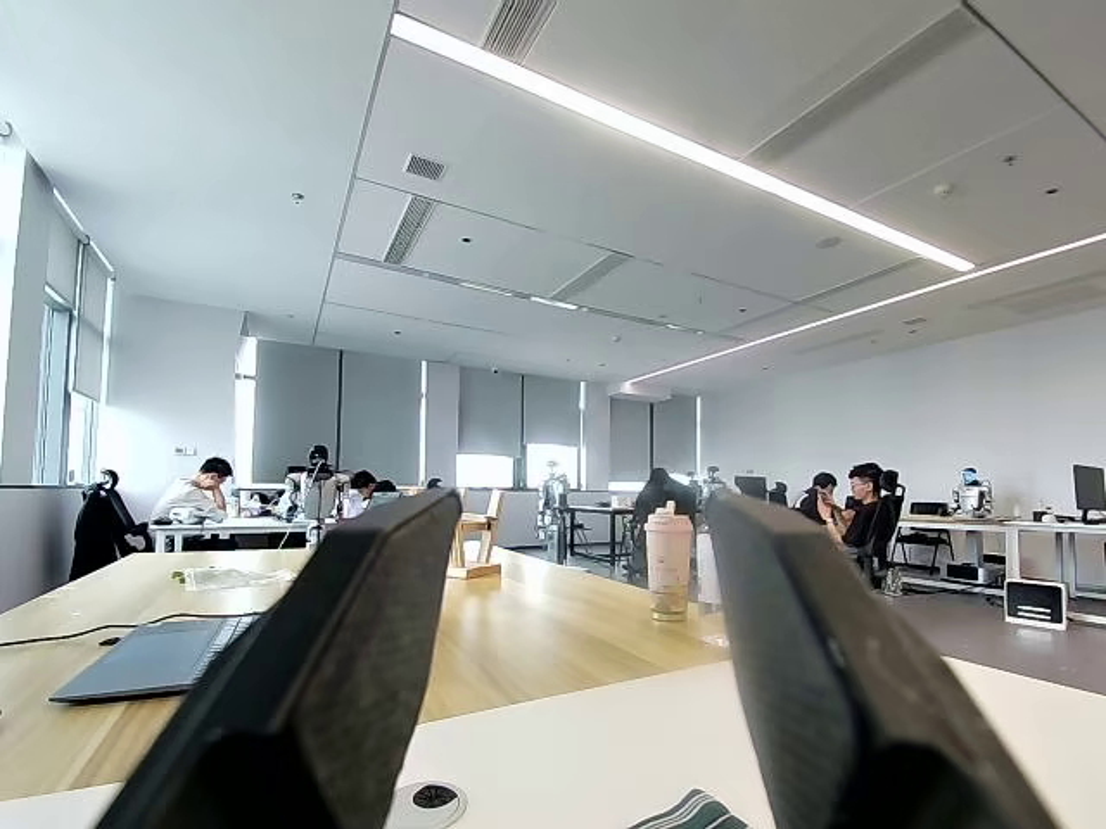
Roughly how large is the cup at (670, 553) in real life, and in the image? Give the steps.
Real size ≈ 16.8 cm
Opposite edges: (668, 503), (674, 619)
Size in the image = √((674 - 668)² + (619 - 503)²) = 116 px
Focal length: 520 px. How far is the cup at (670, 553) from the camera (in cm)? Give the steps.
Depth = focal length × real size / size in the image = 520 × 16.8 / 116 = 75.3 cm
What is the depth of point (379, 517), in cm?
7.5
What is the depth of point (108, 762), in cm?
36.4
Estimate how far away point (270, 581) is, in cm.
97.1
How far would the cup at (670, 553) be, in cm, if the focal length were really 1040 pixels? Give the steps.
Depth = focal length × real size / size in the image = 1040 × 16.8 / 116 = 150.6 cm
